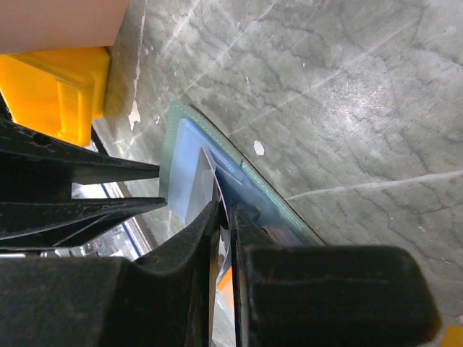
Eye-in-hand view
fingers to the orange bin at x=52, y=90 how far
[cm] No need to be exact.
27
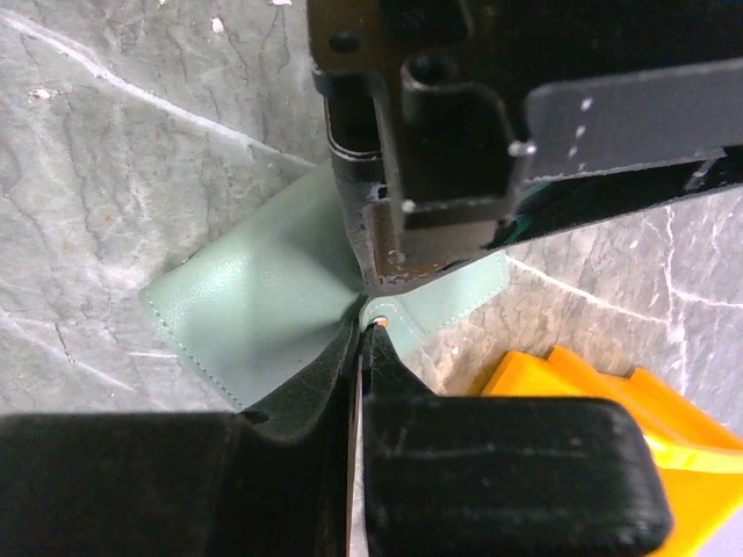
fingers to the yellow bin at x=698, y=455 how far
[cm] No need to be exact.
15
